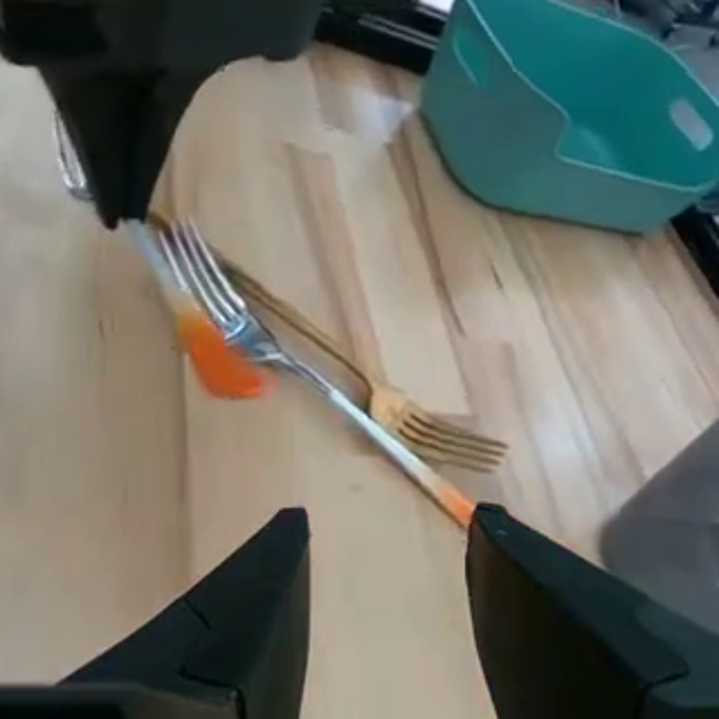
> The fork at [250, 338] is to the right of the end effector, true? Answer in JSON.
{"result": false}
